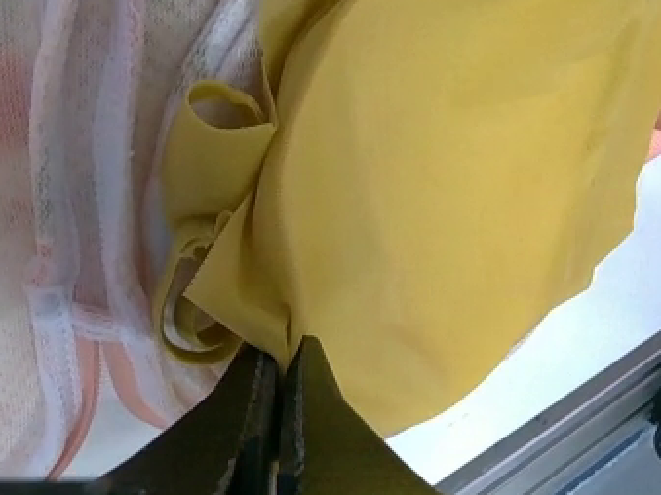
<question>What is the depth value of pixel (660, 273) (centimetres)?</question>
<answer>36.1 centimetres</answer>
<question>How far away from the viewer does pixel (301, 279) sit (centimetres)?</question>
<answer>14.3 centimetres</answer>
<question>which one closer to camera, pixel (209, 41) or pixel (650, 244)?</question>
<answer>Pixel (209, 41)</answer>
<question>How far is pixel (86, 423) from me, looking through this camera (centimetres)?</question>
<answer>18.4 centimetres</answer>
